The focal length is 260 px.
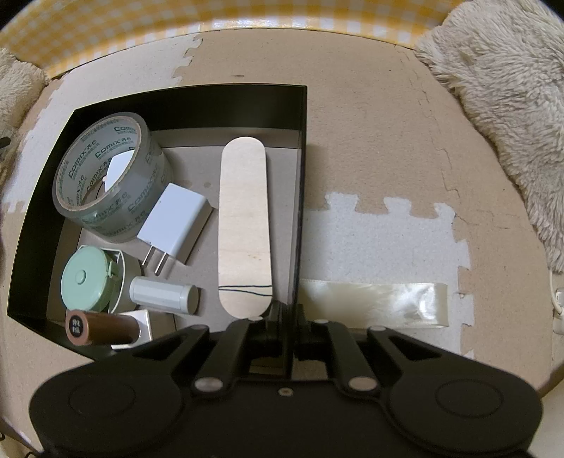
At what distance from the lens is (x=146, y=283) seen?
0.151 metres

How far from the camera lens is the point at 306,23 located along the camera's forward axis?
0.896 feet

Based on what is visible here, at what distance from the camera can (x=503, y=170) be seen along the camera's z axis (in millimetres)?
214

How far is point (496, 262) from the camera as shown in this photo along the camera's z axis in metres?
0.183

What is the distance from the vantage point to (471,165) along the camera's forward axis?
8.41 inches

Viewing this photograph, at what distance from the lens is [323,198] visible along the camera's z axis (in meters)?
0.196

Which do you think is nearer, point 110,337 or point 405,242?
point 110,337

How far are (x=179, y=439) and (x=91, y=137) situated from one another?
220 mm

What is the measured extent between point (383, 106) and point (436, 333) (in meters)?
0.219

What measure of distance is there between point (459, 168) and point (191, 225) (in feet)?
0.804

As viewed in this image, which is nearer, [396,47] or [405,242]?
[405,242]

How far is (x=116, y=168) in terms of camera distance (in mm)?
181

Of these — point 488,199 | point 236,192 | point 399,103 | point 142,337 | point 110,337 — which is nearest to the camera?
point 110,337

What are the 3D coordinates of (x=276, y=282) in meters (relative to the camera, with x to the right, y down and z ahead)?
(-0.008, 0.026, 0.173)

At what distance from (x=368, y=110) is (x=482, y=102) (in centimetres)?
13.9

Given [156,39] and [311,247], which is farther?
[156,39]

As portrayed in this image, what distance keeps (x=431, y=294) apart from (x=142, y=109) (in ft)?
0.837

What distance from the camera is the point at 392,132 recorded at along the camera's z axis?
0.220m

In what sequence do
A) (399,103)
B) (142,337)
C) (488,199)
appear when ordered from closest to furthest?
(142,337), (488,199), (399,103)

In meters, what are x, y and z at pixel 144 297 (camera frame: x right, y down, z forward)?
(-0.093, 0.034, 0.148)

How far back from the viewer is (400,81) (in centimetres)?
24.8

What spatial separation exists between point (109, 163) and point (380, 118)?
0.852 feet

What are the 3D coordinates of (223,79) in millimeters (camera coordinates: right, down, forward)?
(-71, -179, 240)
